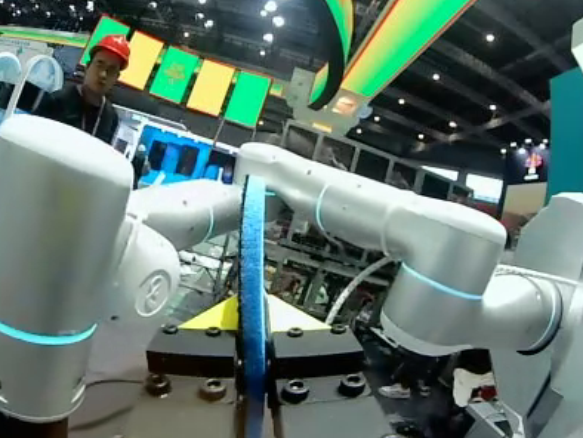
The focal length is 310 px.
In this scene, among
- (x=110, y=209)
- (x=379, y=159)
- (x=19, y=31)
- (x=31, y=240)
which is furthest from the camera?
(x=19, y=31)

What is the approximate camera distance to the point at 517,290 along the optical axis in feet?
1.120

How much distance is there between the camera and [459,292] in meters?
0.312

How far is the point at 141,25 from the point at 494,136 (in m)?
9.423

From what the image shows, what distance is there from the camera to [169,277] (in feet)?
0.859

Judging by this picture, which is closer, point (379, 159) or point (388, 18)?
point (379, 159)

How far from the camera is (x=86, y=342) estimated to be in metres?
0.153

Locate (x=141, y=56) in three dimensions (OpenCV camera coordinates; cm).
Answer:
(-346.0, -369.3, 593.5)

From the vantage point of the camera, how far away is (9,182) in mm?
104

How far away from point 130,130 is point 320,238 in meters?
5.438

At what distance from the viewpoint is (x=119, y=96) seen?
19.902 ft

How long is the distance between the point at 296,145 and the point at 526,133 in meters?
7.121

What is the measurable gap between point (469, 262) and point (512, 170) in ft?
27.155

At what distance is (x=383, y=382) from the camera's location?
7.852 feet

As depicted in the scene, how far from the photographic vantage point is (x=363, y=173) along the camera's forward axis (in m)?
2.359

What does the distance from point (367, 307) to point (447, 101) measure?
623.2cm

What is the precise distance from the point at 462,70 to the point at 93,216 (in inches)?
280.84

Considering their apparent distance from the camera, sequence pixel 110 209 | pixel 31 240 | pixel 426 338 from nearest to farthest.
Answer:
pixel 31 240
pixel 110 209
pixel 426 338

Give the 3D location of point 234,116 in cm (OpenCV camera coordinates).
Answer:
(-125.6, -227.2, 661.0)

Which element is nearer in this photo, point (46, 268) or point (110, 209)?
point (46, 268)

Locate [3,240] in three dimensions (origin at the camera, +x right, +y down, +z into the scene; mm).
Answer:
(-138, 16, 103)

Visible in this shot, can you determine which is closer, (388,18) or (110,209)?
(110,209)

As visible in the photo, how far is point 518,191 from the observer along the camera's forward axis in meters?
5.970
